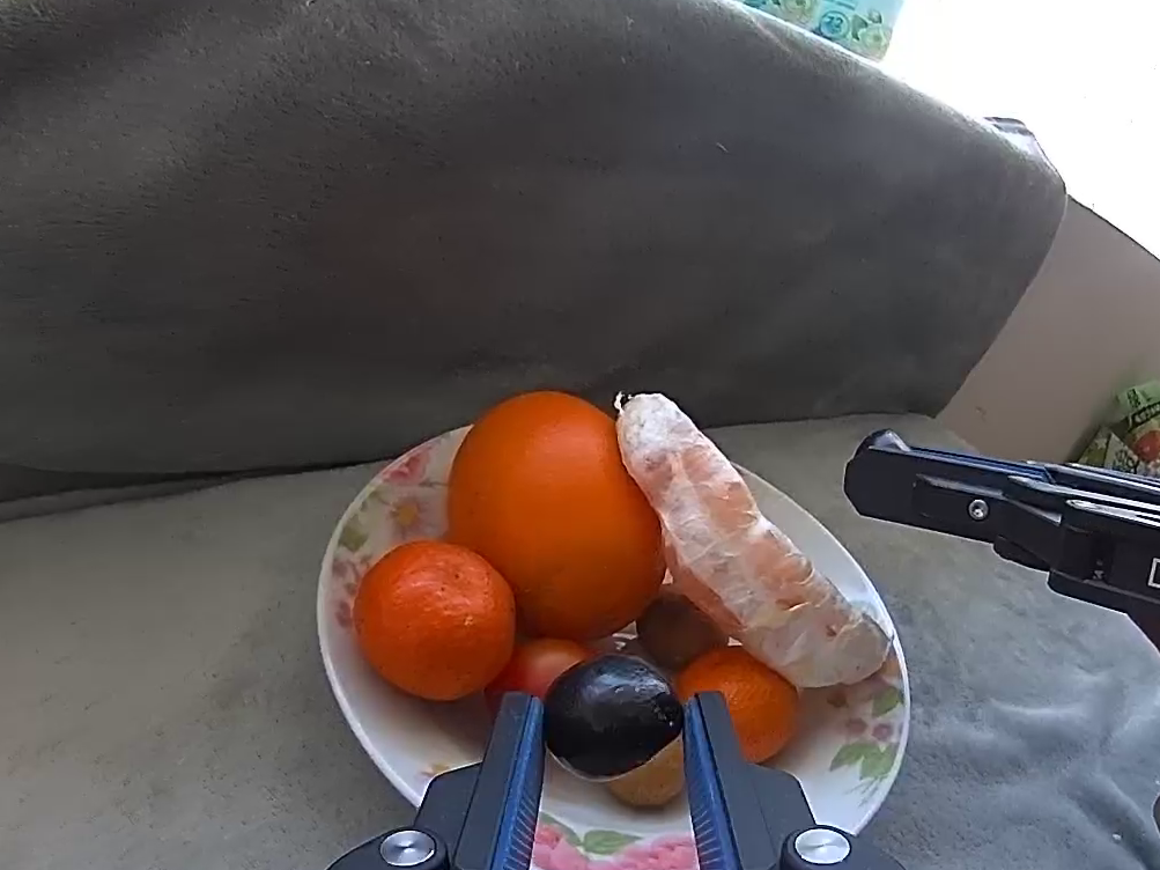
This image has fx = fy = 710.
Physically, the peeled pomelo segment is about 9.7 centimetres in length.
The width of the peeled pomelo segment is 2.8 centimetres.
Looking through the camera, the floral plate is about 15.2 centimetres away.
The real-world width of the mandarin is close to 4.0 centimetres.
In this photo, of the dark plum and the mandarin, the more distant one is the mandarin.
